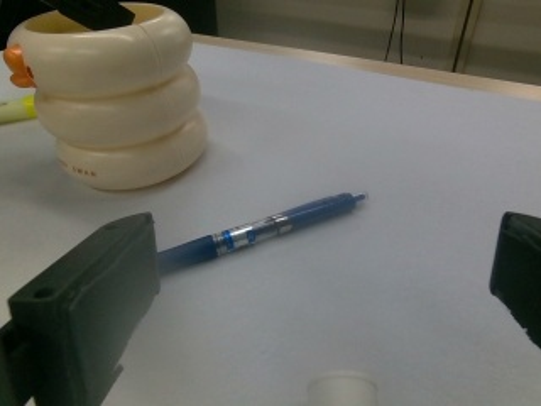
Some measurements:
1. What depth would a depth sensor at the camera report for the surface at (224, 339)?
0.161 m
2. What depth would a depth sensor at the camera report for the surface at (279, 134)?
0.300 m
3. What depth would a depth sensor at the camera report for the surface at (330, 347)?
0.154 m
4. What depth would a depth sensor at the camera report for the surface at (166, 207)?
0.235 m
5. What depth would a depth sensor at the camera report for the surface at (283, 104)?
0.345 m
